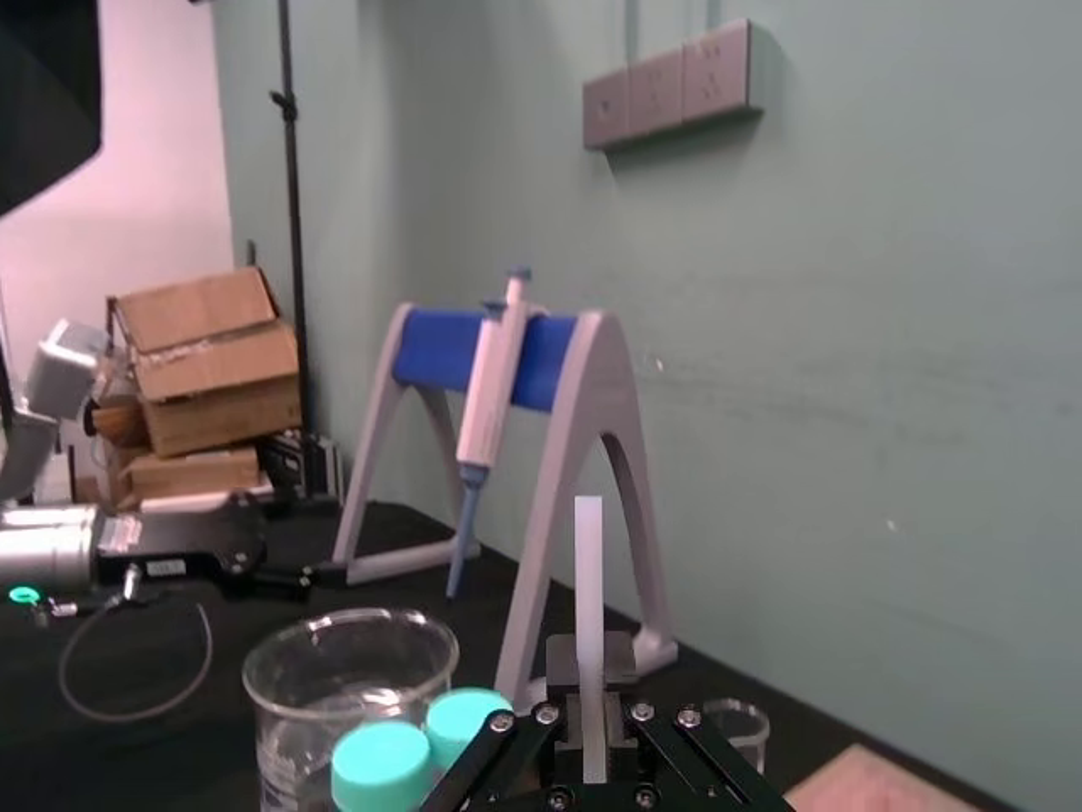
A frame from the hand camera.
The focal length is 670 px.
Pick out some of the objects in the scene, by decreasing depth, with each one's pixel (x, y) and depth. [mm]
1. cardboard box: [215, 364], 1693 mm
2. cardboard box: [151, 476], 1623 mm
3. wall power socket: [719, 73], 718 mm
4. pipette: [501, 335], 471 mm
5. pipette stand: [577, 371], 426 mm
6. glass beaker: [746, 728], 377 mm
7. glass beaker: [311, 682], 332 mm
8. turquoise cap bottle: [453, 719], 249 mm
9. turquoise cap bottle: [379, 765], 224 mm

